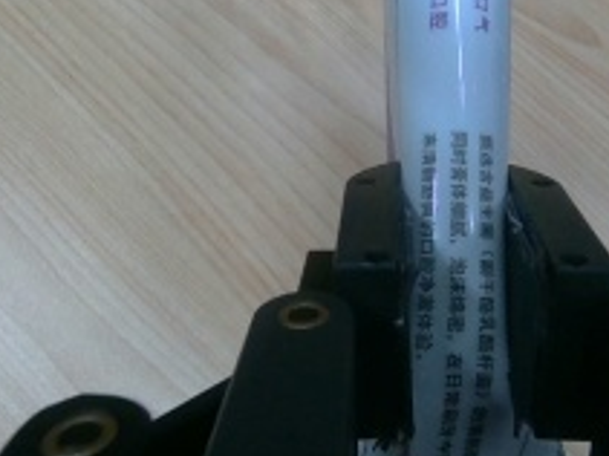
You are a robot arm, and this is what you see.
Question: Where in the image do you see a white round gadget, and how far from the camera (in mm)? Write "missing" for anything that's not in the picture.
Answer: missing

Question: Identify the one closer to the camera: the surface at [598, 261] or the surface at [197, 200].
Answer: The surface at [598, 261]

Question: how far between the surface at [598, 88] and the surface at [137, 157]
Give it in mm.
Answer: 185 mm

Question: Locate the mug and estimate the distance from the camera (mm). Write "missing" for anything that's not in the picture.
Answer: missing

